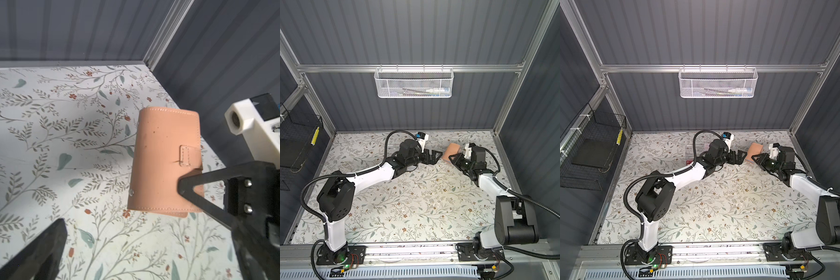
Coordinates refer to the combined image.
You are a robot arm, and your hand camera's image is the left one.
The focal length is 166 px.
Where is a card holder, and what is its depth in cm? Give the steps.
Position in the image: (164, 160)
Edge pixels: (133, 157), (202, 166)
Size in pixels = √((202 − 133)² + (166 − 157)²) = 70 px
True size ≈ 7.5 cm
Distance = focal length × true size / size in pixels = 166 × 7.5 / 70 = 17.8 cm
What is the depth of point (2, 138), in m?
0.251
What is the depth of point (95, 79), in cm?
42.2
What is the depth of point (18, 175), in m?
0.237
